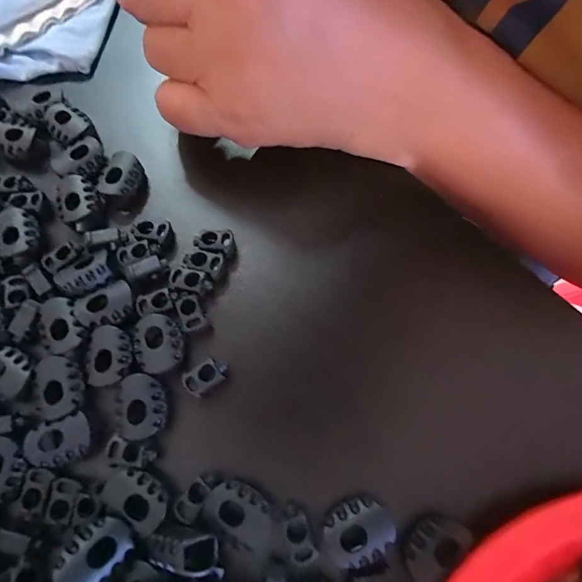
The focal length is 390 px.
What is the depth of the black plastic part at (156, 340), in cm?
13.7
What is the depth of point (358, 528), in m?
0.114
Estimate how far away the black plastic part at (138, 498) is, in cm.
12.2
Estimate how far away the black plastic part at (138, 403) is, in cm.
13.0
